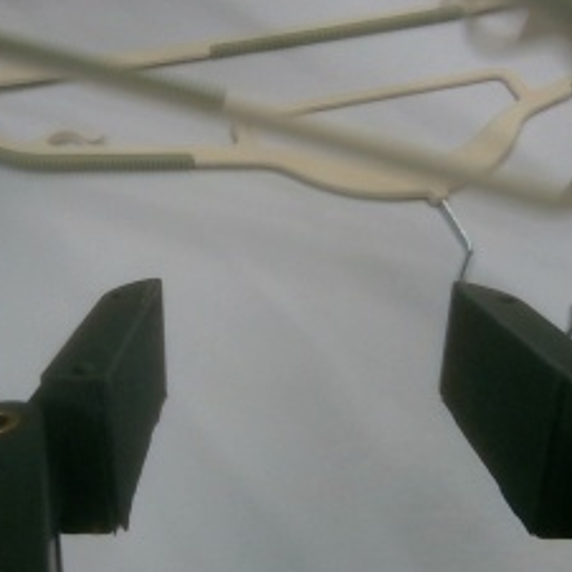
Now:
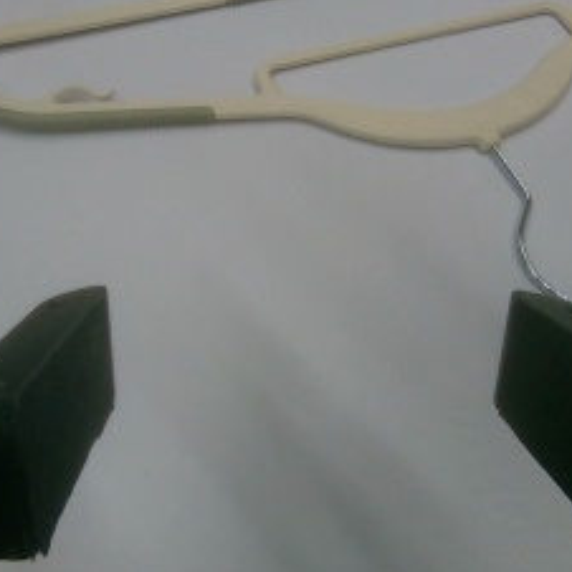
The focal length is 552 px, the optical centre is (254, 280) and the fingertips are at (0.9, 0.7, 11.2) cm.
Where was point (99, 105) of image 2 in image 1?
[91, 148]
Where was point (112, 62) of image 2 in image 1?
[102, 107]
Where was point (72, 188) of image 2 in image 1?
[63, 224]
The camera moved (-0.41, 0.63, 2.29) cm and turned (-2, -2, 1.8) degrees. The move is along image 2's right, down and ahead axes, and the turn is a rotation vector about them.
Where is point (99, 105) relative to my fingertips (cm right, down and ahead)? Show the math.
In image 1: (91, 148)
Lens distortion: small
Corrected for the turn = (91, 148) rotated by (2, 2, -1.8) degrees = (106, 134)
Parallax in y = 134 − 105 = 29 px
Pixels from centre = 134 − 280 = -146 px
Depth = (focal length × move down − pixels from centre × move ahead) / parallax = (552 × 0.63 − (-146) × 2.29) / 29 = (347.76 − (-334.34)) / 29 = 682.1 / 29 = 23.5 cm
Right of the camera = (x − centre x) × depth / focal length = (99 − 254) × 23.5 / 552 = -6.6 cm
Down from the camera = (y − centre y) × depth / focal length = (105 − 280) × 23.5 / 552 = -7.5 cm
Offset = (right, down, depth) − fingertips = (-6.6, -7.5, 23.5) − (0.9, 0.7, 11.2) = (-7.5, -8.2, 12.3) cm
Would closing now pinch that exact spot? no
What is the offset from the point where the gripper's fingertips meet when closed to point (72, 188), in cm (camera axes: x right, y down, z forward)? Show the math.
In image 1: (63, 224)
Lens distortion: small
Corrected for the turn = (63, 224) rotated by (2, 2, -1.8) degrees = (82, 211)
Parallax in y = 211 − 188 = 23 px
Pixels from centre = 211 − 280 = -69 px
Depth = (focal length × move down − pixels from centre × move ahead) / parallax = (552 × 0.63 − (-69) × 2.29) / 23 = (347.76 − (-158.01)) / 23 = 505.77 / 23 = 22.0 cm
Right of the camera = (x − centre x) × depth / focal length = (72 − 254) × 22.0 / 552 = -7.3 cm
Down from the camera = (y − centre y) × depth / focal length = (188 − 280) × 22.0 / 552 = -3.7 cm
Offset = (right, down, depth) − fingertips = (-7.3, -3.7, 22.0) − (0.9, 0.7, 11.2) = (-8.2, -4.4, 10.8) cm
Would closing now pinch that exact spot? no
